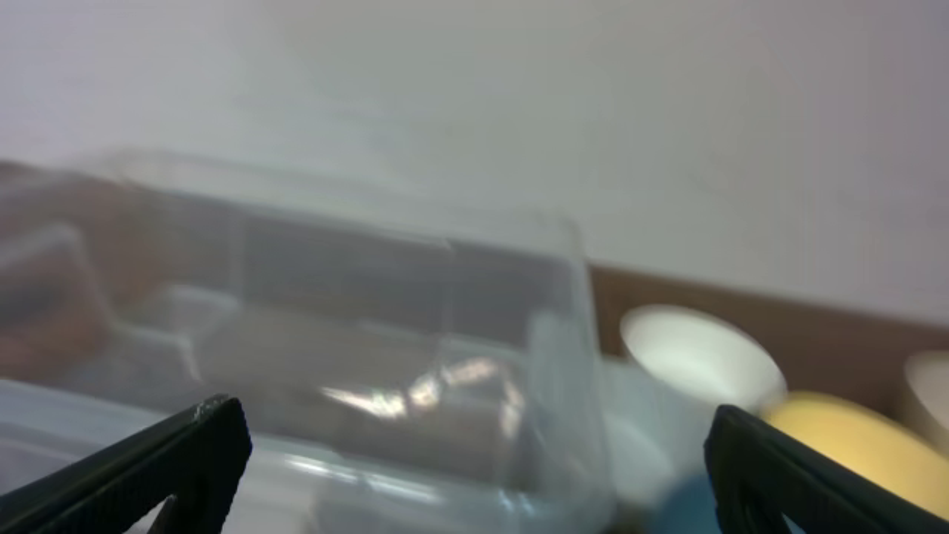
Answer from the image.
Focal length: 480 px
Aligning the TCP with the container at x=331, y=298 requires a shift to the left.
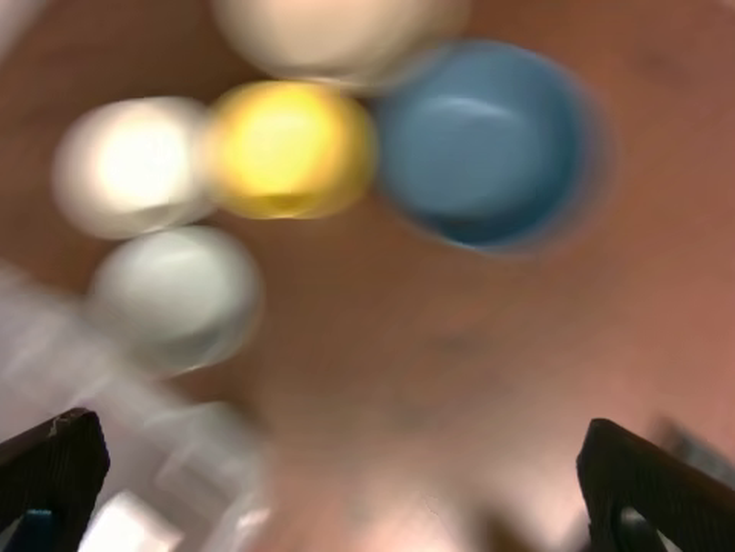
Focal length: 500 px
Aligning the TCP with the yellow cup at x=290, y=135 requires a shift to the left.
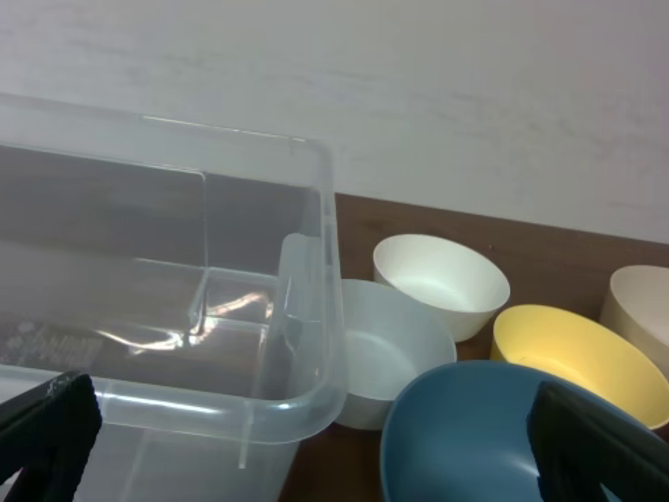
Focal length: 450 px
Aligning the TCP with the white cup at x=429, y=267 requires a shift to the right.
